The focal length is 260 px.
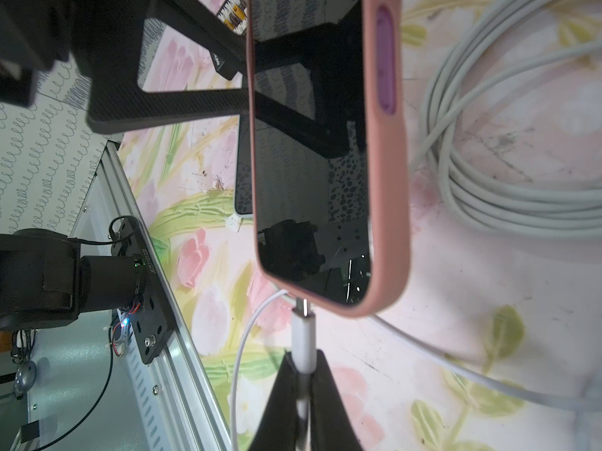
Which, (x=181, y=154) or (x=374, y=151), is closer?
(x=374, y=151)

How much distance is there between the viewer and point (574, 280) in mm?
119

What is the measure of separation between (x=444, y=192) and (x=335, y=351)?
12.1cm

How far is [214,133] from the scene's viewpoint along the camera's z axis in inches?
11.70

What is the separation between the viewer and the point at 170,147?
355 mm

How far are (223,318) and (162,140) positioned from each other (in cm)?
26.2

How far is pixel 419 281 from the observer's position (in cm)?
15.6

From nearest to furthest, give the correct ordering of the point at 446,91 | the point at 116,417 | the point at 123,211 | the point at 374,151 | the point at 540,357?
the point at 374,151, the point at 540,357, the point at 446,91, the point at 116,417, the point at 123,211

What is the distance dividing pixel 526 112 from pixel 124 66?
7.43 inches

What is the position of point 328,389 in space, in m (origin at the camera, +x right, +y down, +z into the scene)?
(0.008, 0.044, 0.075)

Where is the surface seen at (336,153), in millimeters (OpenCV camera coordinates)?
(10, -18, 69)

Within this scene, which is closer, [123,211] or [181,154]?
[181,154]

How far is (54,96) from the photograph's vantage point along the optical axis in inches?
16.60

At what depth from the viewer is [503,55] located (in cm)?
14.2

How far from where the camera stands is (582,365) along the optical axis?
0.378 ft

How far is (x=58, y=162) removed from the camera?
0.483m

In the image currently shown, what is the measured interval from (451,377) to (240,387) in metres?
0.174

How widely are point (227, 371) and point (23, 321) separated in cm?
20.5

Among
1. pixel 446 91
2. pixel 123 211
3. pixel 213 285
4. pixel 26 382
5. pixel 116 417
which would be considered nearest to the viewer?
pixel 446 91

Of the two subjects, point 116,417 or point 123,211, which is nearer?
point 116,417

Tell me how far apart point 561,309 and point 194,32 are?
0.664 ft

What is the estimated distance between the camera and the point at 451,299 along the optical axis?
14.6 centimetres

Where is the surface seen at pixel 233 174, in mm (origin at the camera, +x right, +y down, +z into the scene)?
(-71, -50, 270)
